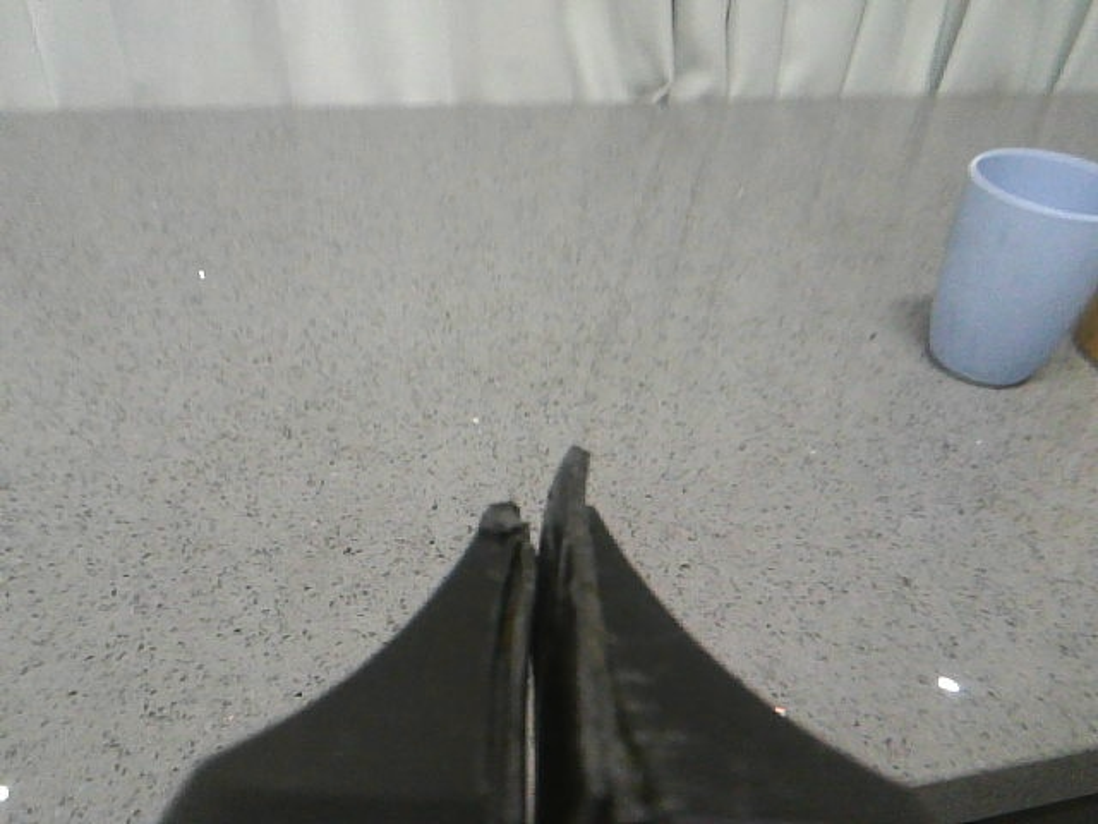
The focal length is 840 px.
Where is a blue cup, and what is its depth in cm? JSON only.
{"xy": [1019, 270], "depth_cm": 40.6}
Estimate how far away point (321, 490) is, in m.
0.373
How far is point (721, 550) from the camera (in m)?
0.355
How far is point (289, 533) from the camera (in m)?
0.352
